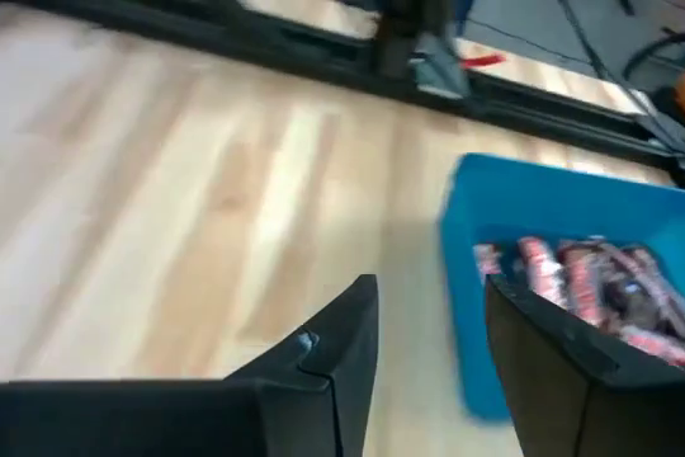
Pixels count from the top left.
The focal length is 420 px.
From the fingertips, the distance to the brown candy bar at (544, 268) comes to 0.23m.
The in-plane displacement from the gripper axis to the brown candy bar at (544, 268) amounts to 0.10m to the right and 0.08m down.
